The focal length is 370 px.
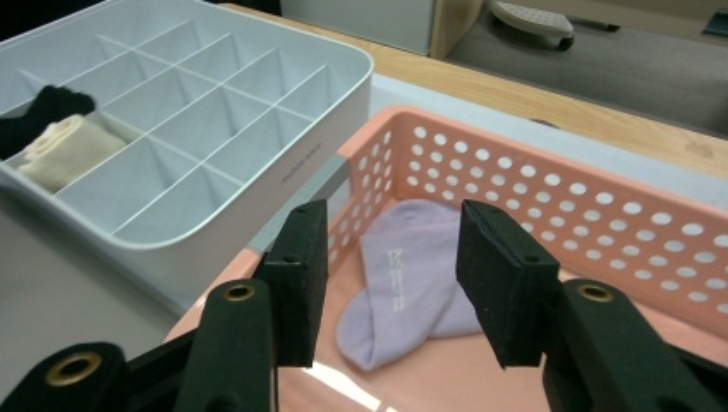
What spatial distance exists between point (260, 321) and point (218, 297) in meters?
0.01

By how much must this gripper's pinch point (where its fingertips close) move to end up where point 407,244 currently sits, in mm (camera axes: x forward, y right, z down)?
(147, 23, 18)

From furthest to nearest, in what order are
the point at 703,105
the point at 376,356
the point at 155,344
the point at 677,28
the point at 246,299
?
1. the point at 703,105
2. the point at 677,28
3. the point at 155,344
4. the point at 376,356
5. the point at 246,299

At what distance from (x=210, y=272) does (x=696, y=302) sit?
0.30 meters

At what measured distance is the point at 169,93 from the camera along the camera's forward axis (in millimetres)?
350

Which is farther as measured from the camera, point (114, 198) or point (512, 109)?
point (512, 109)

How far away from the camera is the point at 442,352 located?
0.23m

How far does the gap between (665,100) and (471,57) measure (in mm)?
730

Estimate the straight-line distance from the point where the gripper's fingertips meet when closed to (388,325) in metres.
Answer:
0.13

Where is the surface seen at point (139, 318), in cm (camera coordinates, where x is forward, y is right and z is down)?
(24.5, -14.7, 7.4)

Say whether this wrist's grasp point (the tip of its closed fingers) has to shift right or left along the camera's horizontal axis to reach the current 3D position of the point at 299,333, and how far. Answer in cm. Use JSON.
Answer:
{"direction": "left", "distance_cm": 2.2}

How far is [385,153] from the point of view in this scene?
261 mm

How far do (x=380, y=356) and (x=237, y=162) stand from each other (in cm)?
17.8

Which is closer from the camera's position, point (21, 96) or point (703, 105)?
point (21, 96)

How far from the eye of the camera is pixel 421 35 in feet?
4.71

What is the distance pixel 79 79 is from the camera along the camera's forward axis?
1.101 ft

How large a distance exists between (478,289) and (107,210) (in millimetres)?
287

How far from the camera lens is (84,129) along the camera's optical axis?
0.847ft

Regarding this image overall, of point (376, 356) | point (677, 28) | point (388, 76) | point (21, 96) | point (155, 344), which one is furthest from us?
point (677, 28)

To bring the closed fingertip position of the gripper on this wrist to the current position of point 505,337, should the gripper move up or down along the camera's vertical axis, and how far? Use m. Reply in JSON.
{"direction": "down", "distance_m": 0.019}

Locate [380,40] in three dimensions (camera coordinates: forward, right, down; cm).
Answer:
(153.5, 7.5, -68.8)

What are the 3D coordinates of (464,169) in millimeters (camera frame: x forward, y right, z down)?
(258, 71, -26)

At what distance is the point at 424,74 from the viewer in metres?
0.47

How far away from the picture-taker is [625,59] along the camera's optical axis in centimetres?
155.1

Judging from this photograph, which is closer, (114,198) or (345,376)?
(345,376)

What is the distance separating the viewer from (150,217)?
0.24m

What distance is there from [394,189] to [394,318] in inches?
4.29
